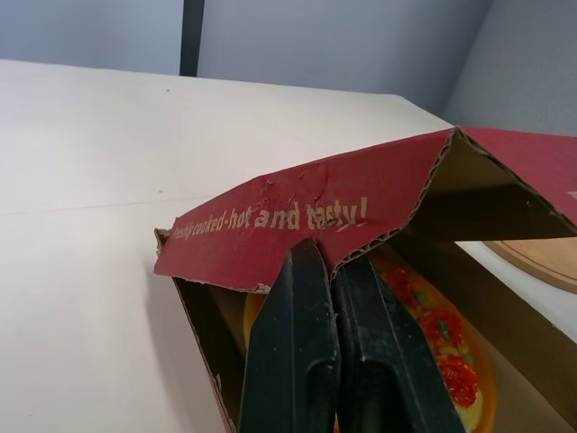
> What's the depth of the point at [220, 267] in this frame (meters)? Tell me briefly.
Around 0.146 m.
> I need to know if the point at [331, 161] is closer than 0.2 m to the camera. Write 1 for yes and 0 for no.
1
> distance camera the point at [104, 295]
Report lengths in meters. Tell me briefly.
The point at [104, 295] sits about 0.234 m away.
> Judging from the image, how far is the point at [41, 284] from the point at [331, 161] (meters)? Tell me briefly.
About 0.222 m.
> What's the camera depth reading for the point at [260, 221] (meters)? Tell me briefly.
Depth: 0.134 m.
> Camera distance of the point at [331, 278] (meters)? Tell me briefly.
Roughly 0.074 m.
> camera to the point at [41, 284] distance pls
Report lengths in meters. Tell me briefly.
Looks like 0.231 m.
